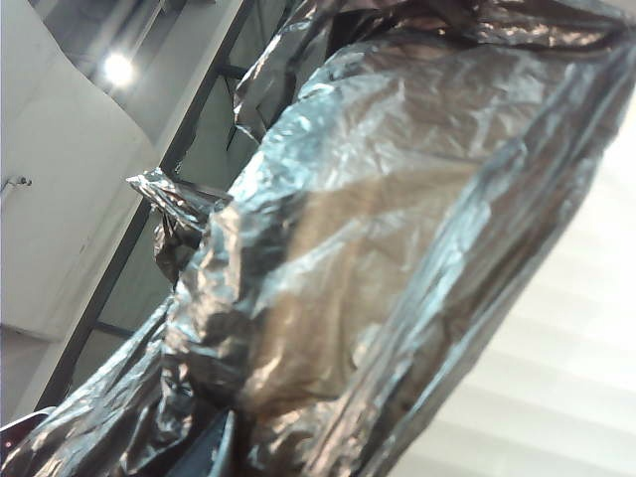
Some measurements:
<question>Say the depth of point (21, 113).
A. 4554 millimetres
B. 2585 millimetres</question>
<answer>B</answer>
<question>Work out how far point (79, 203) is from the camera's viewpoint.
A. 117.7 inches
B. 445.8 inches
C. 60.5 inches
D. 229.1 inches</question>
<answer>A</answer>
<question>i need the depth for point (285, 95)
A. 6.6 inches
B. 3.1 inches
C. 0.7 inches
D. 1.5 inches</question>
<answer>A</answer>
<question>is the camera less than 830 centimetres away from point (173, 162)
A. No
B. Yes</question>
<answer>B</answer>
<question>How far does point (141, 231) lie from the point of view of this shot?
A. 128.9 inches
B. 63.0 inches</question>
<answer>A</answer>
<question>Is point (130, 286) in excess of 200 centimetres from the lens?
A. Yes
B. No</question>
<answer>A</answer>
